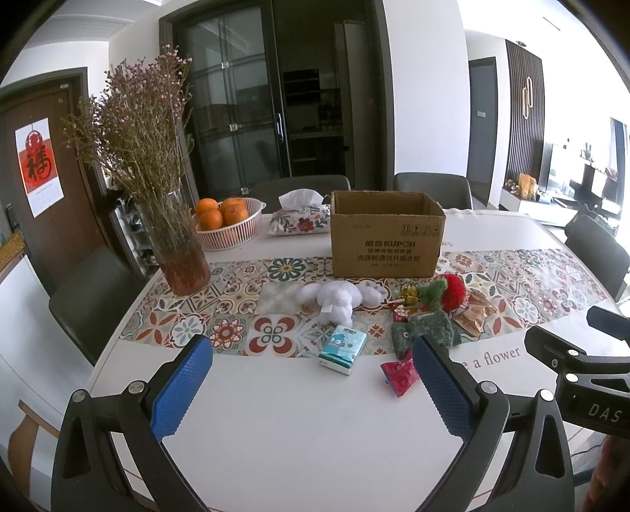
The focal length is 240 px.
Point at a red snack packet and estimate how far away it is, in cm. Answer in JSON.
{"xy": [401, 374], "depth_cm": 30.8}
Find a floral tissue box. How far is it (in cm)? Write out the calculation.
Location: (309, 219)
Edges: (298, 209), (300, 234)
Size in the image = sqrt((300 - 298)^2 + (234 - 209)^2) = 25 px
Physical size: about 7.5 cm
Depth = focal length * physical size / size in the image = 240 * 7.5 / 25 = 72.0 cm
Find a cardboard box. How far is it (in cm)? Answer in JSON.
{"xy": [381, 233], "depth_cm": 45.2}
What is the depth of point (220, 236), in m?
0.652
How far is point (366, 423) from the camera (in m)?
0.278
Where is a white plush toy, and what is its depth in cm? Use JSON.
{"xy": [338, 297], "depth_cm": 39.6}
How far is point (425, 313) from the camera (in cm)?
38.7
